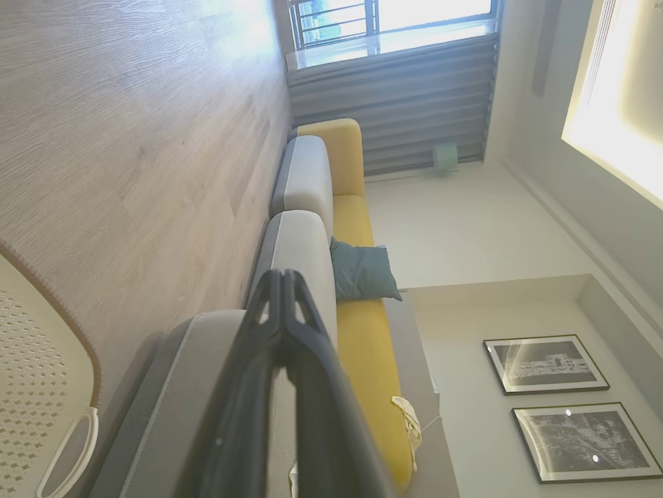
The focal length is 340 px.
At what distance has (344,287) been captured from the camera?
207.6 cm

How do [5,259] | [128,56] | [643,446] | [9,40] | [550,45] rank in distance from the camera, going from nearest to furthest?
[5,259], [9,40], [128,56], [643,446], [550,45]

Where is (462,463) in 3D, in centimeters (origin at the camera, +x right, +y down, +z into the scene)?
(73.8, 122.3, 202.4)

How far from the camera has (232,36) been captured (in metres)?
1.639

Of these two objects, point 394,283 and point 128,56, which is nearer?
point 128,56

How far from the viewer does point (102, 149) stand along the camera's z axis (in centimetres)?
65.1

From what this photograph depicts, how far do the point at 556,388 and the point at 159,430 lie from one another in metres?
2.647

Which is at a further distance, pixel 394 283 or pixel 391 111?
pixel 391 111

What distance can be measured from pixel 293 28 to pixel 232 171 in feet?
8.415

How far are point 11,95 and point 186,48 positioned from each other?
2.606 feet

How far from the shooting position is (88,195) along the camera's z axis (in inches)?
23.69

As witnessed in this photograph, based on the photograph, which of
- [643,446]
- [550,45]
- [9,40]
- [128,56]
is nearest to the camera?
[9,40]

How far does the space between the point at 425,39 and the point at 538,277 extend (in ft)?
7.938

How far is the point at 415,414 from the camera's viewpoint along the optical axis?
172.8cm

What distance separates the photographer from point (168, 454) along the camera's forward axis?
0.513 metres

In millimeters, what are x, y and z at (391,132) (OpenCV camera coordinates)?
(655, -1307, 3856)

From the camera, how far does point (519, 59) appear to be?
3.397 meters

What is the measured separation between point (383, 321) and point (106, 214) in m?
1.693

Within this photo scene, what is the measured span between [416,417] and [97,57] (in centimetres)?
202.1

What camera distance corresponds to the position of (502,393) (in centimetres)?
234.9

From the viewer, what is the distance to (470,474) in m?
1.988

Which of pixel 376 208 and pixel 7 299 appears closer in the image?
pixel 7 299

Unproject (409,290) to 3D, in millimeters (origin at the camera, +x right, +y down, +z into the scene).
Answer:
(588, 317, 2718)
